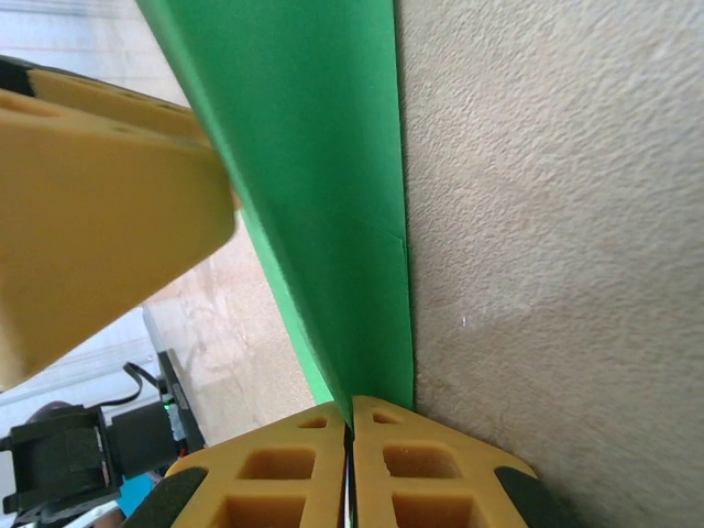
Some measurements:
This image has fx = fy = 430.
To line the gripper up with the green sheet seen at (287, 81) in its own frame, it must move 3 in up.
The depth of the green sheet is 3 in.
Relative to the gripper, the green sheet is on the left.
